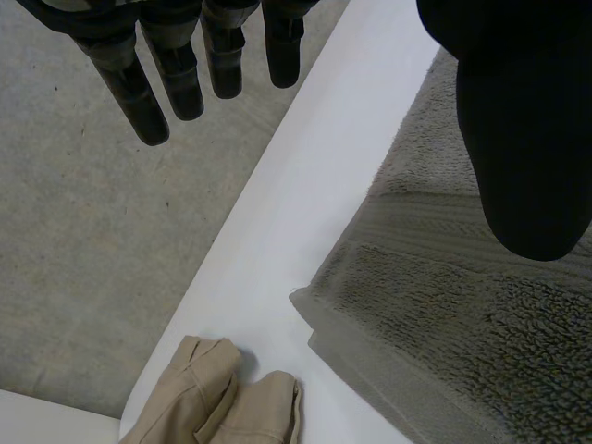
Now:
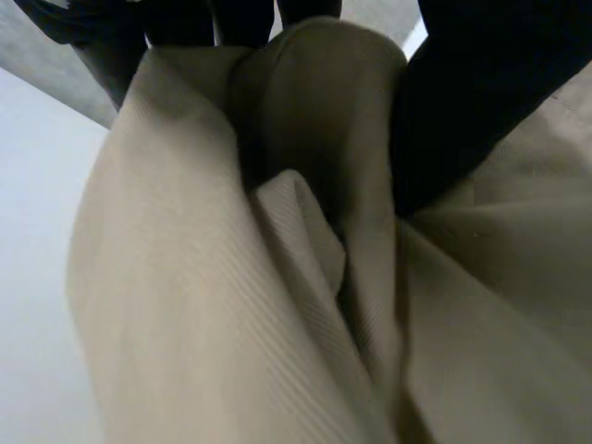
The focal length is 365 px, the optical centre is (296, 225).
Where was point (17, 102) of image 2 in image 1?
out of view
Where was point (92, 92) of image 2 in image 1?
out of view
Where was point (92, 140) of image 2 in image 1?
out of view
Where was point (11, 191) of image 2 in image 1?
out of view
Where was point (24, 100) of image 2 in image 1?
out of view
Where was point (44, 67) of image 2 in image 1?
out of view
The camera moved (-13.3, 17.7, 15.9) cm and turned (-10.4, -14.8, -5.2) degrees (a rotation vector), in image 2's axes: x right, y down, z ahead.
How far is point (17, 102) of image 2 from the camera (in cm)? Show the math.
Match in image 1: out of view, so can't triangulate
Depth ≈ 43.7 cm
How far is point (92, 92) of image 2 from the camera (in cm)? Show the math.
Match in image 1: out of view, so can't triangulate
Depth ≈ 47.0 cm
